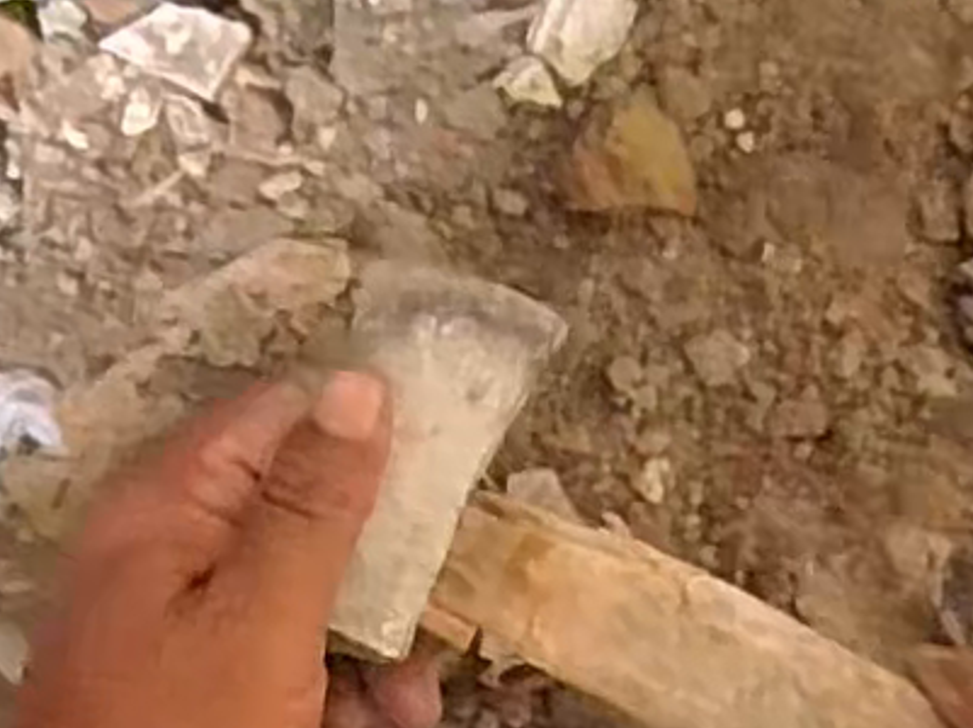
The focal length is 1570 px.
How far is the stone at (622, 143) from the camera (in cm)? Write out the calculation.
Edges: (562, 173), (695, 173)
Physical size ~ 4.6 cm
Apparent size = 695 - 562 = 133 px
Depth = focal length * physical size / apparent size = 1570 * 4.6 / 133 = 54.3 cm
